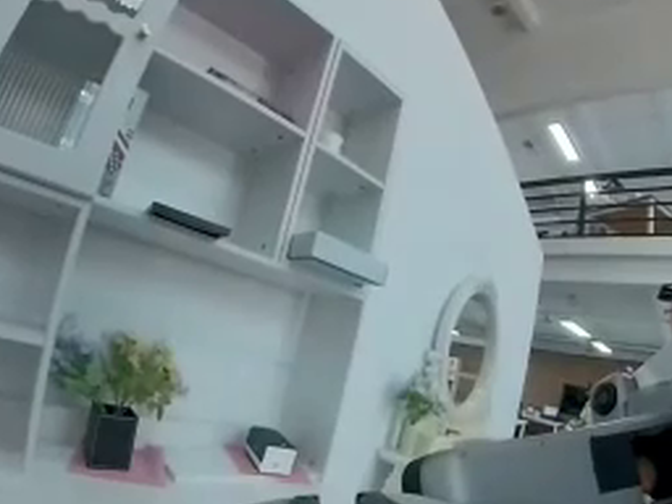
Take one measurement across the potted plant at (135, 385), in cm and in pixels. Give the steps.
Real size ~ 21.8 cm
Opposite edges: (88, 402), (178, 371)
Size in the image = sqrt((178 - 88)**2 + (402 - 371)**2) = 95 px
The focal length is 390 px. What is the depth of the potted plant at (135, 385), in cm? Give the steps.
Depth = focal length * real size / size in the image = 390 * 21.8 / 95 = 89.5 cm
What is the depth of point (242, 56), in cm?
103.8
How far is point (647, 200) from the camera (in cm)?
367.8
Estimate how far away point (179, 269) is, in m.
0.985
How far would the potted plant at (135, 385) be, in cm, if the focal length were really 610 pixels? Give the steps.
Depth = focal length * real size / size in the image = 610 * 21.8 / 95 = 140.0 cm
